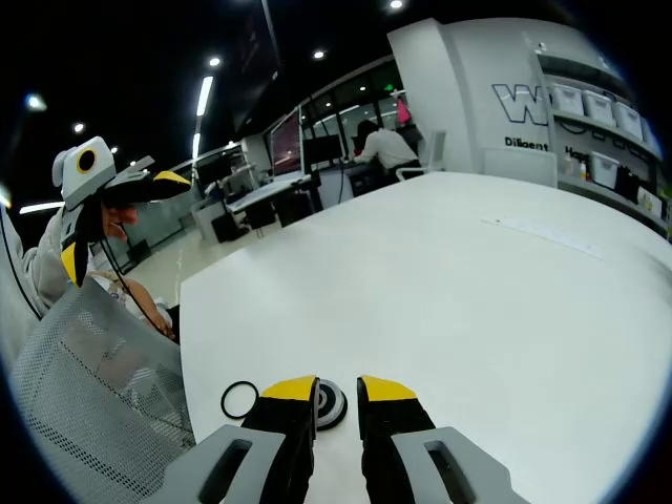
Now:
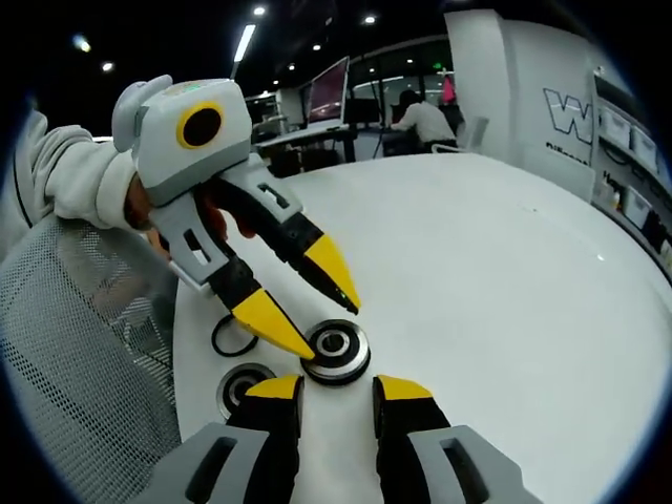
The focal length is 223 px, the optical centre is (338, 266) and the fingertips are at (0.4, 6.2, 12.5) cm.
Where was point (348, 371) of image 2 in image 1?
[329, 418]
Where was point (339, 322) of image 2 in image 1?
[319, 382]
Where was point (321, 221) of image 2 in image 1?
[301, 274]
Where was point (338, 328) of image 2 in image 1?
[320, 387]
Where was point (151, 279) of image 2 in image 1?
[150, 351]
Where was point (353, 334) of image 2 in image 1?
[330, 391]
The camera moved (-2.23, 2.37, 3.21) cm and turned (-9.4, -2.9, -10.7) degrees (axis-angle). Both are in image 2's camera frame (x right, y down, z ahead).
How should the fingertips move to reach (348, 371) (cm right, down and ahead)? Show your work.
Same point in image 1: (329, 418)
Lens distortion: too large to triangulate
Estimated depth ≈ 11.3 cm
Right of the camera ≈ 0.5 cm
Down from the camera ≈ 5.8 cm
From the fingertips = (right, down, depth) − fingertips = (0.5, 5.8, 11.3) − (0.4, 6.2, 12.5) = (0.1, -0.4, -1.2) cm
Would the fingertips close on that exact spot? yes
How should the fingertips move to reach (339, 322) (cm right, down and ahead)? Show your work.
Same point in image 1: (319, 382)
Lens distortion: too large to triangulate
Estimated depth ≈ 13.9 cm
Right of the camera = (x − centre x) × depth ÷ focal length = (339 − 338) × 13.9 ÷ 223 = 0.1 cm
Down from the camera = (y − centre y) × depth ÷ focal length = (322 − 266) × 13.9 ÷ 223 = 3.5 cm
From the fingertips = (right, down, depth) − fingertips = (0.1, 3.5, 13.9) − (0.4, 6.2, 12.5) = (-0.3, -2.7, 1.4) cm
Would the fingertips close on that exact spot? no
